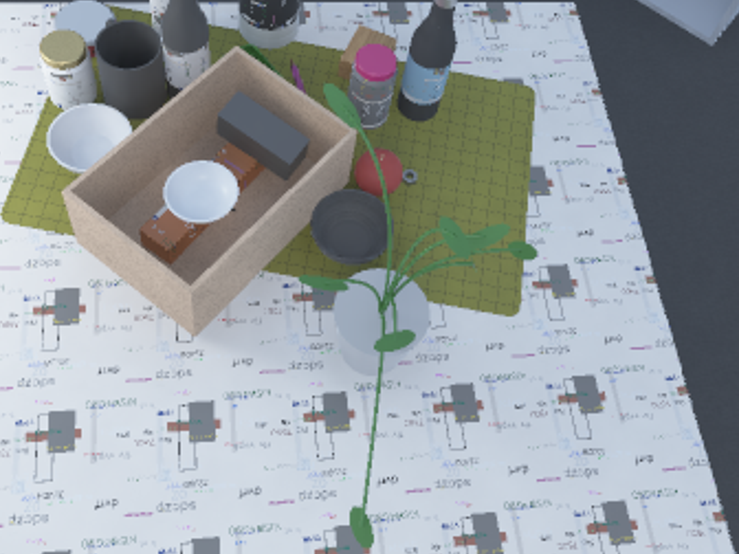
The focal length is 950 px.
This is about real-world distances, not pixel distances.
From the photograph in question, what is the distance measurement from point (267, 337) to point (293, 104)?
0.302 m

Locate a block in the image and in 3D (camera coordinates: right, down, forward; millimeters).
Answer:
(262, 135), at (-136, -179, 1192)

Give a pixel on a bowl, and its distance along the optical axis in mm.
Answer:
(350, 227), 1248 mm

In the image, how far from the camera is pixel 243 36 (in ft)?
4.519

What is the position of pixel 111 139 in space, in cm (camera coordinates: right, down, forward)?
(-34.8, -18.5, 126.5)

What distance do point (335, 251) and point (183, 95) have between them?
274mm

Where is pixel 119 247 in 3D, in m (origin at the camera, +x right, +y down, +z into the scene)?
(-0.290, -0.035, 1.096)

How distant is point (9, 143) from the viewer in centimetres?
125.0

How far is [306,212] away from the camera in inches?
47.77

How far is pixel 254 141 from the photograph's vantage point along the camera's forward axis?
1.193m

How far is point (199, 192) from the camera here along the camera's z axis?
1155mm

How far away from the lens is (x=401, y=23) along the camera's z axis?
1.430m

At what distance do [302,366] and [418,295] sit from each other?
17.1 centimetres

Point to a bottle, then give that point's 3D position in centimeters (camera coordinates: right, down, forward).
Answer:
(429, 58), at (7.7, -28.5, 122.6)

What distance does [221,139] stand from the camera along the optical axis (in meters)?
1.288

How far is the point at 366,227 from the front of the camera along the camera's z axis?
4.103 ft

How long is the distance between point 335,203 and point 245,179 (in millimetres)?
122
